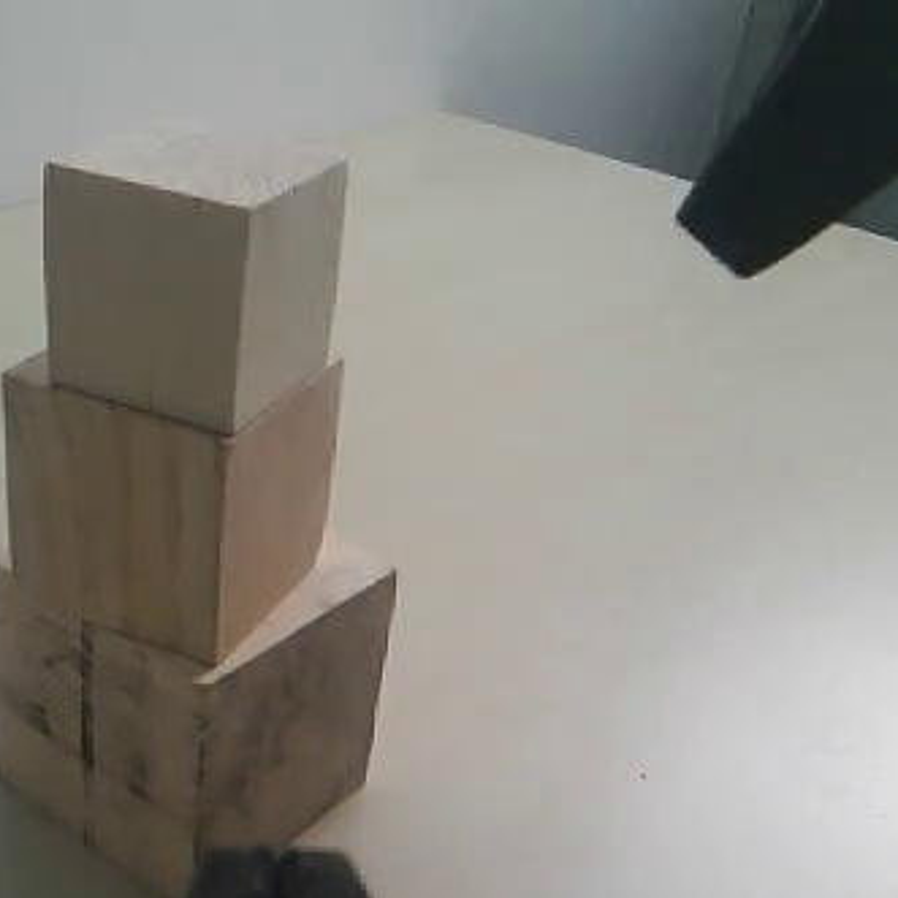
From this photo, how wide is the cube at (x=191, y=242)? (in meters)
Close to 0.067 meters.
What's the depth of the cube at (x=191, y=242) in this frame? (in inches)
The depth is 10.5 inches.
